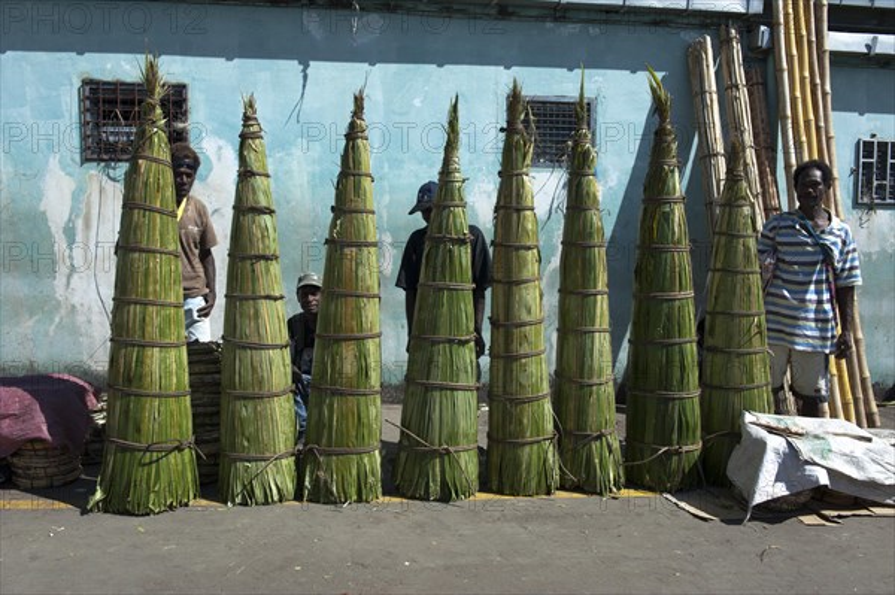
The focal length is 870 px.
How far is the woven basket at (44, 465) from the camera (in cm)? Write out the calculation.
Edges: (8, 464), (81, 464)
Actual span ≈ 39.0 cm
Span in pixels = 81 - 8 = 73 px
Distance from the camera = focal length × actual span / span in pixels = 870 × 39.0 / 73 = 464.8 cm
